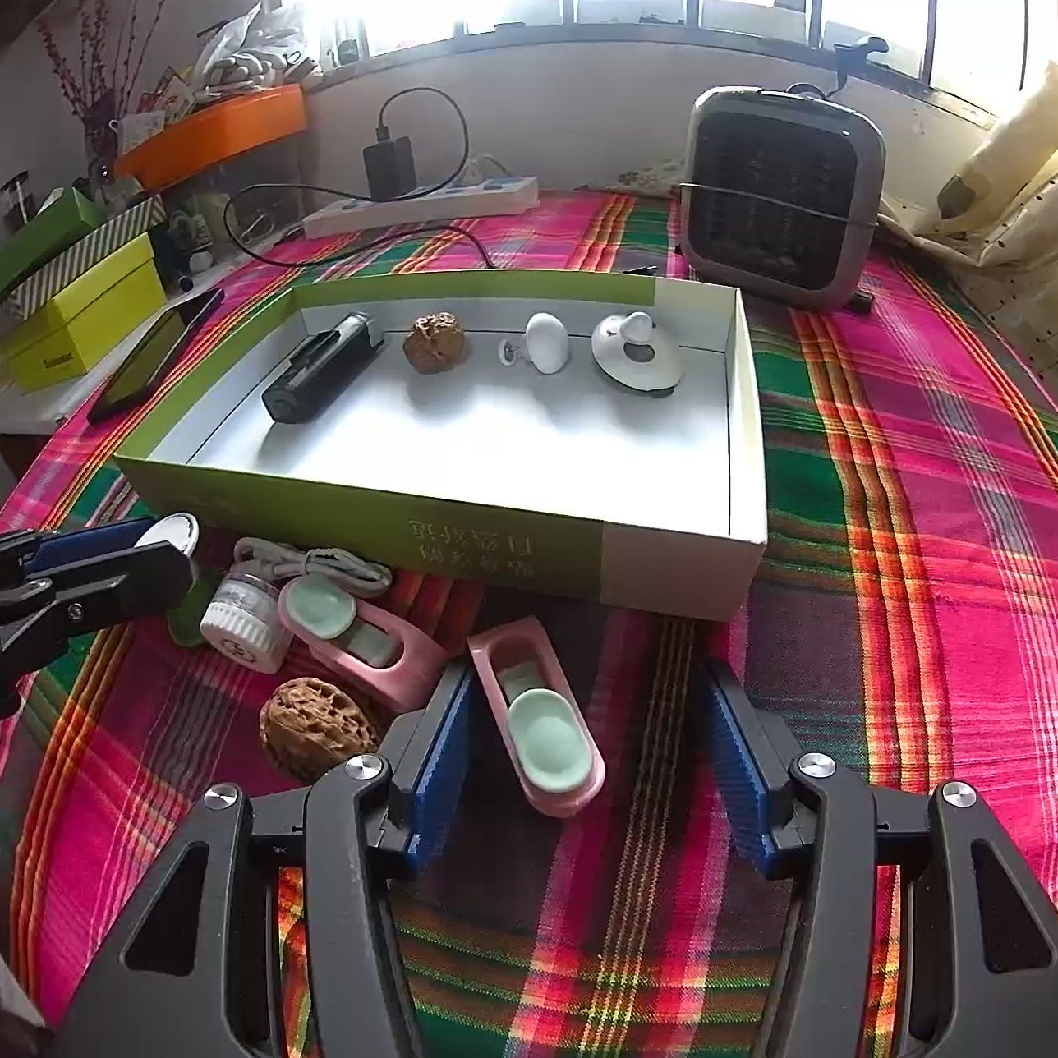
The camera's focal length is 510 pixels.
(1) Splitting the picture with one vertical line so the walnut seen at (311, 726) and the pink clip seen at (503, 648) land on different sides, which side gets the pink clip: right or left?
Solution: Right
(2) If the pink clip were packed so it is in the same image column as the walnut, would that mean pushing it right?
Solution: No
